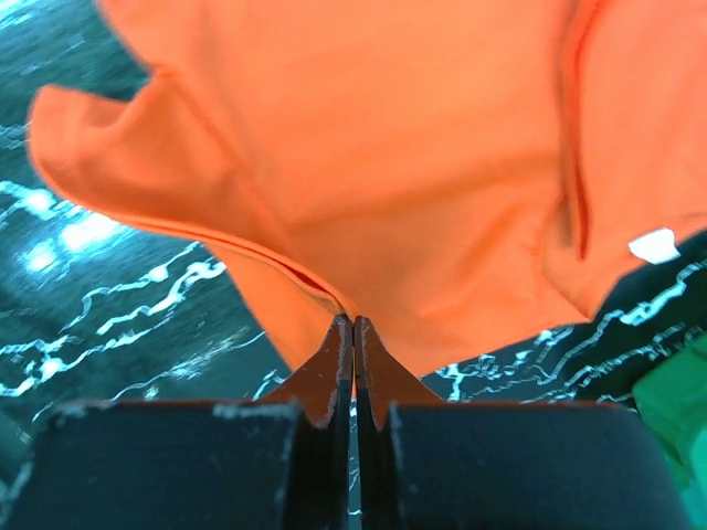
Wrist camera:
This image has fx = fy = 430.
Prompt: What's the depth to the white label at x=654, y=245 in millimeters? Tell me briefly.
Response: 272 millimeters, roughly.

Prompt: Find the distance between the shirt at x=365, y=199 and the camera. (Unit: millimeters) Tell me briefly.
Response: About 218 millimeters.

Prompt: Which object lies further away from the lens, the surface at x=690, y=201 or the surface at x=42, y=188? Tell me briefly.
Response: Looks like the surface at x=690, y=201.

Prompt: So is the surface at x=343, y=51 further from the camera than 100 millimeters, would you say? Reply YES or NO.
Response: YES

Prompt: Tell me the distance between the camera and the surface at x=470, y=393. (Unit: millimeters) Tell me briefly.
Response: Approximately 280 millimeters.

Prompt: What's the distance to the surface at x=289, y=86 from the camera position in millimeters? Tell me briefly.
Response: It's roughly 194 millimeters from the lens.

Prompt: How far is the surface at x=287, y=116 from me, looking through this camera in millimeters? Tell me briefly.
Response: About 198 millimeters from the camera.

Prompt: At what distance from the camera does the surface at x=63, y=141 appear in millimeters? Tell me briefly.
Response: It's roughly 170 millimeters from the lens.

